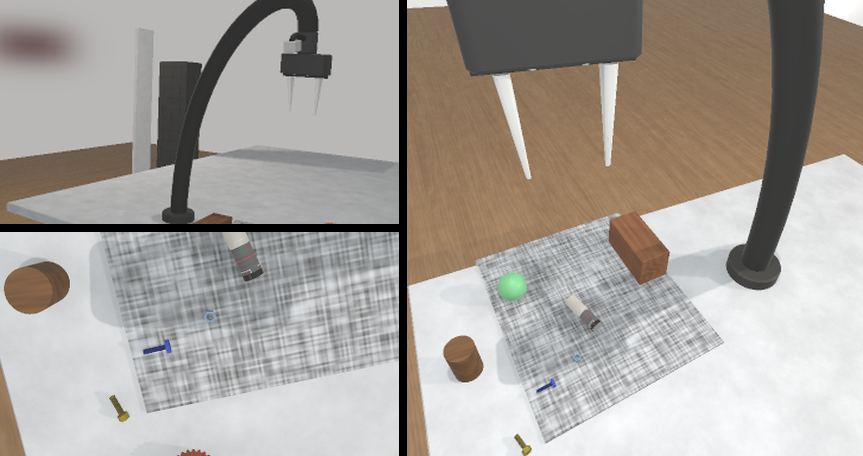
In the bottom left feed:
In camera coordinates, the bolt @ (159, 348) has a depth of 453 millimeters.
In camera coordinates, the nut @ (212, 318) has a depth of 449 millimeters.
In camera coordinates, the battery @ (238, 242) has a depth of 420 millimeters.
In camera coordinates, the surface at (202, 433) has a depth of 483 millimeters.
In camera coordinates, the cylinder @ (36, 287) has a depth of 396 millimeters.
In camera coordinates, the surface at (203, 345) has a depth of 460 millimeters.
